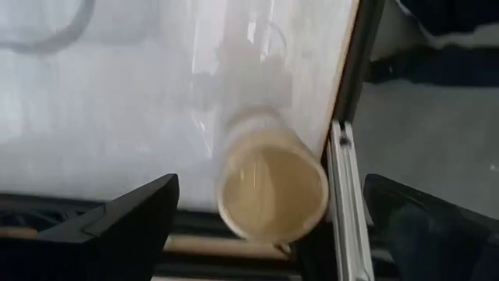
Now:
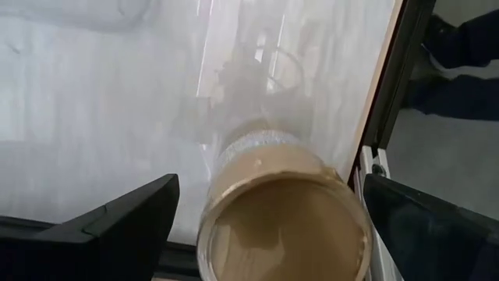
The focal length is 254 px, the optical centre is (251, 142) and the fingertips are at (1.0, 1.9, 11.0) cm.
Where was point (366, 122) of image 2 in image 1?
[336, 96]
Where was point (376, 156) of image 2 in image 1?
[343, 129]
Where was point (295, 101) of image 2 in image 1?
[279, 76]
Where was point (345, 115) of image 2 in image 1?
[320, 88]
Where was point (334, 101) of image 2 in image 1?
[310, 74]
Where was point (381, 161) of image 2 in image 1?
[347, 133]
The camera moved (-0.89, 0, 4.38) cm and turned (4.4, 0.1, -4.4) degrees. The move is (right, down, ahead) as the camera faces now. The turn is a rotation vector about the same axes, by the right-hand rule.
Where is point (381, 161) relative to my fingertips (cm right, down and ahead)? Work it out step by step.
Same point in image 1: (347, 133)
Lens distortion: small
Without the rotation = (347, 133) rotated by (-4.4, -0.1, 4.4) degrees = (346, 160)
Shift in x = 346 − 381 = -35 px
Pixels from centre = 346 − 251 = 95 px
Depth = (focal length × move right − pixels from centre × move ahead) / shift = (254 × (-0.89) − 95 × 4.38) / (-35) = (-226.06 − 416.1) / (-35) = -642.16 / (-35) = 18.3 cm
Right of the camera ≈ 9.5 cm
Down from the camera ≈ 1.3 cm
Offset = (right, down, depth) − fingertips = (9.5, 1.3, 18.3) − (1.0, 1.9, 11.0) = (8.5, -0.6, 7.3) cm
Would the fingertips close on that exact spot? no
